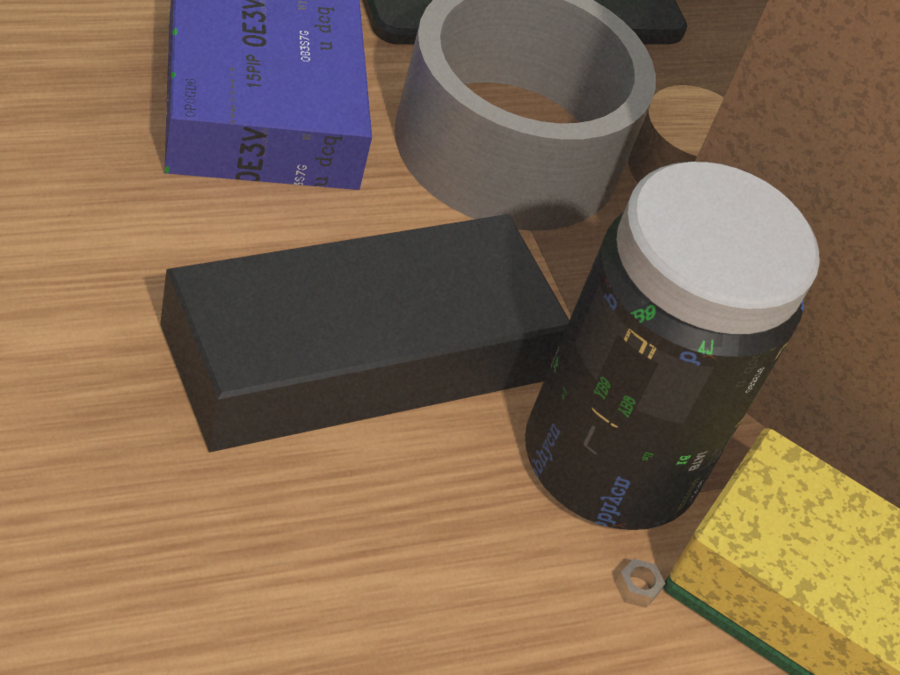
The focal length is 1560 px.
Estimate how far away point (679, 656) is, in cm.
48.9
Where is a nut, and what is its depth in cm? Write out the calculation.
Location: (644, 574)
Opposite edges: (624, 600), (655, 565)
Size in the image = √((655 - 624)² + (600 - 565)²) = 47 px
Actual size ≈ 1.6 cm
Distance from the camera = focal length · actual size / size in the image = 1560 · 1.6 / 47 = 53.1 cm
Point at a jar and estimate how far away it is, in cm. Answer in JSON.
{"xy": [670, 343], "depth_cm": 44.0}
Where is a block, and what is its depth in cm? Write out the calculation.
Location: (359, 329)
Opposite edges: (174, 363), (548, 284)
Size in the image = √((548 - 174)² + (363 - 284)²) = 382 px
Actual size ≈ 13.0 cm
Distance from the camera = focal length · actual size / size in the image = 1560 · 13.0 / 382 = 53.1 cm
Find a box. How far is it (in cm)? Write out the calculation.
Location: (268, 91)
Opposite edges: (167, 89), (368, 95)
Size in the image = √((368 - 167)² + (95 - 89)²) = 201 px
Actual size ≈ 7.4 cm
Distance from the camera = focal length · actual size / size in the image = 1560 · 7.4 / 201 = 57.4 cm
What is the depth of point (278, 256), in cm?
51.9
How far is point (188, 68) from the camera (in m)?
0.571
